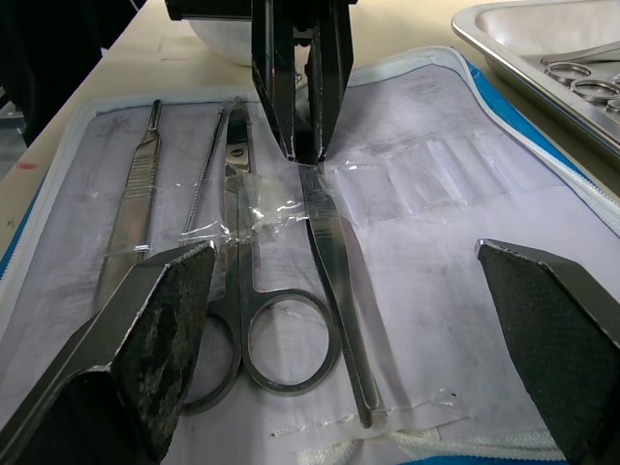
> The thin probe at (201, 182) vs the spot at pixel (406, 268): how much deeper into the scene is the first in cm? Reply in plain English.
The depth of the thin probe at (201, 182) exceeds that of the spot at pixel (406, 268) by 2.5 cm.
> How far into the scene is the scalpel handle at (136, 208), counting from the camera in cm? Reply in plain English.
From the viewpoint of this photo, the scalpel handle at (136, 208) is 12.1 cm away.
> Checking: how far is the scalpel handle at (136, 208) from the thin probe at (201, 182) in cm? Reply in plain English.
distance from the scalpel handle at (136, 208) to the thin probe at (201, 182) is roughly 2.3 cm
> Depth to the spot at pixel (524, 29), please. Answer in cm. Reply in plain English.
The camera sees the spot at pixel (524, 29) at a depth of 22.9 cm.
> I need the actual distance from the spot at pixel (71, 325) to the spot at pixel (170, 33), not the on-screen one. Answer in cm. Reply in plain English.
The straight-line distance between the spot at pixel (71, 325) and the spot at pixel (170, 33) is 23.1 cm.
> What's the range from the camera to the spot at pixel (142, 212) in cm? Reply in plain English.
The picture puts the spot at pixel (142, 212) at a depth of 12.0 cm.
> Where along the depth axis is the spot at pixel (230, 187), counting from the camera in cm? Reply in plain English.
The spot at pixel (230, 187) lies at roughly 12.9 cm from the camera.
